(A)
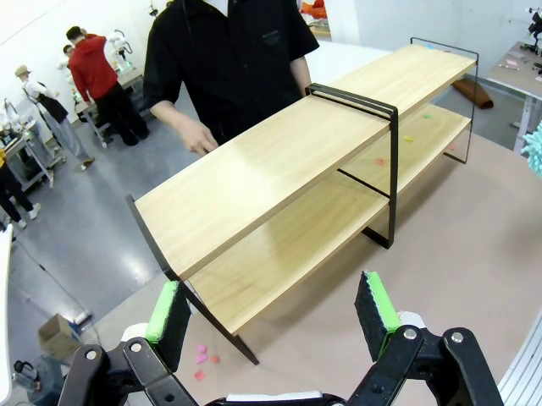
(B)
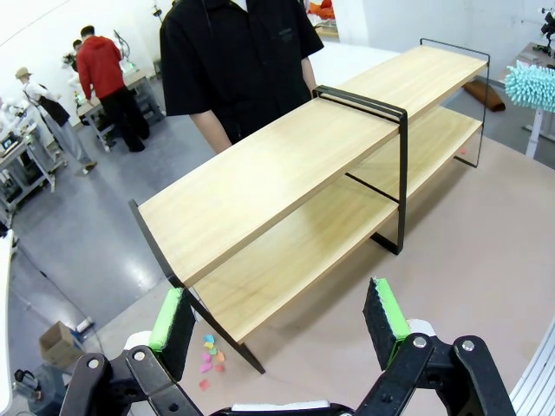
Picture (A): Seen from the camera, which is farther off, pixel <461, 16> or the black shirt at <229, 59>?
Pixel <461, 16>
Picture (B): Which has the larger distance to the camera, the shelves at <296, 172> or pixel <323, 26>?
Pixel <323, 26>
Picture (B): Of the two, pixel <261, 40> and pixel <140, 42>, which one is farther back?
Pixel <140, 42>
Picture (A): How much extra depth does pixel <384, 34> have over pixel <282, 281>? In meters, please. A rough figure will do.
1.4 m
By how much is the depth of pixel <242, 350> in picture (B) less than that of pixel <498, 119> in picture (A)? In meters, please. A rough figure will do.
1.6 m
